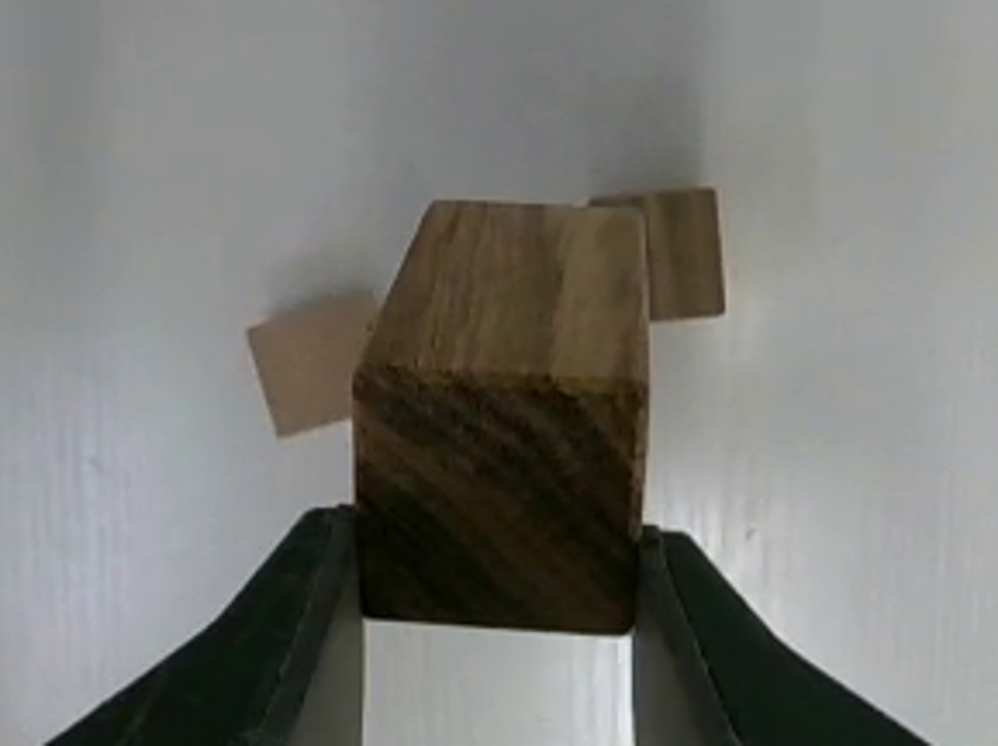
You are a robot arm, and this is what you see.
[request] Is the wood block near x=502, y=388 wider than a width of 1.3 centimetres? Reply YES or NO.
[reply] YES
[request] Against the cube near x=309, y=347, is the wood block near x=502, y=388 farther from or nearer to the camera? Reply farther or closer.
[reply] closer
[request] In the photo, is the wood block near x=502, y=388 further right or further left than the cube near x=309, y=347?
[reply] right
